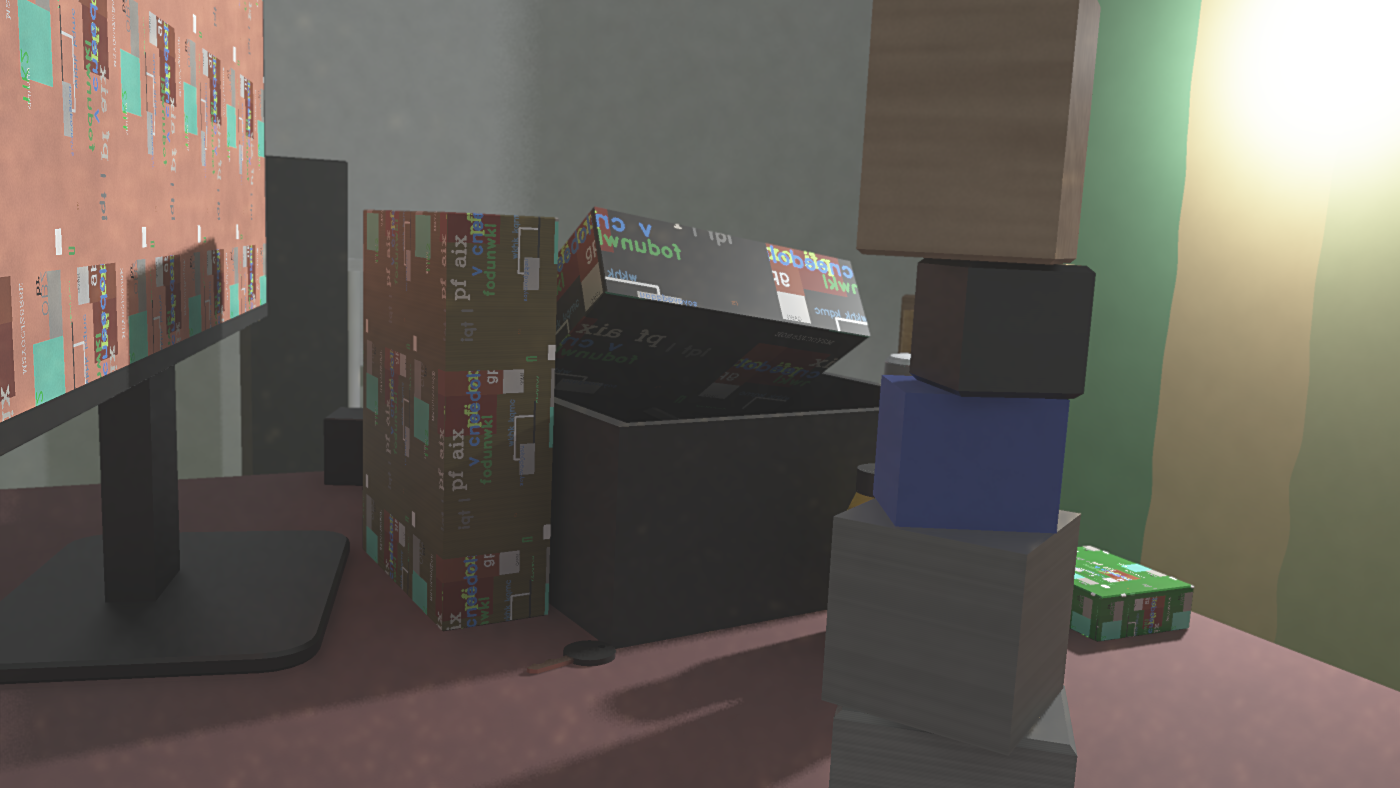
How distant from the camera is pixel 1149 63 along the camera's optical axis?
104.5 cm

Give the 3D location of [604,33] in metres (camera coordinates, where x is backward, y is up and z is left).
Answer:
(-3.163, 1.050, 0.278)

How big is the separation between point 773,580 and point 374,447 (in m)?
0.268

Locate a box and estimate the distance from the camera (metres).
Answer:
(694, 319), 0.689 metres

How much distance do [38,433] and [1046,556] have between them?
0.351 m

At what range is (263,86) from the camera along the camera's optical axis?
0.845 metres

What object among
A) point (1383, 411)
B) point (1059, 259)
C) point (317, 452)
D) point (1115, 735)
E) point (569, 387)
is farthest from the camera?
point (317, 452)

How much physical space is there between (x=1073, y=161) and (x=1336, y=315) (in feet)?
2.651

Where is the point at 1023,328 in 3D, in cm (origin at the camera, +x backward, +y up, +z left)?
(-21.5, 1.3, -6.4)

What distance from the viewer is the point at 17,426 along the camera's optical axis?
1.215 ft

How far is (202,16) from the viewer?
2.080 ft

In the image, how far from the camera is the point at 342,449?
35.08 inches

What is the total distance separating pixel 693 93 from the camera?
3275 mm

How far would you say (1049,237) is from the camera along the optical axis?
0.204m

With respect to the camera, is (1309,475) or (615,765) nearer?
(615,765)

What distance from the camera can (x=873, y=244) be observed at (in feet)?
0.718

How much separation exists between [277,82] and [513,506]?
268.1 cm

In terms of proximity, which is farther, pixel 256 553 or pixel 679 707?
pixel 256 553
